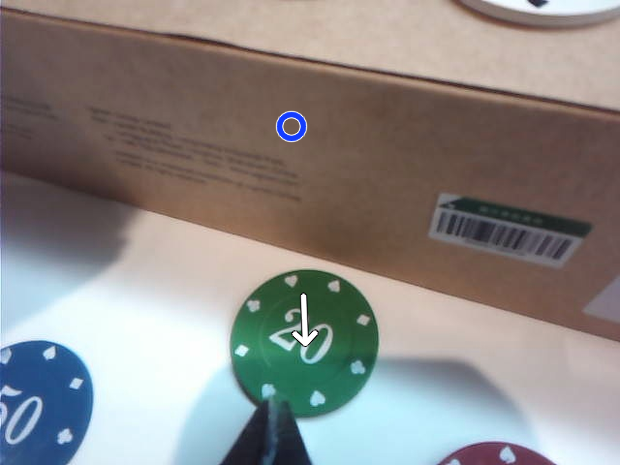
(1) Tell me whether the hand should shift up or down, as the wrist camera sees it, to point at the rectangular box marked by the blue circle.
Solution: Up.
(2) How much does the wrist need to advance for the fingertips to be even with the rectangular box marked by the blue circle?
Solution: 2.2 cm.
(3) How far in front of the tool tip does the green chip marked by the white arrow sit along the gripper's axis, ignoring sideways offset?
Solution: 2.0 cm.
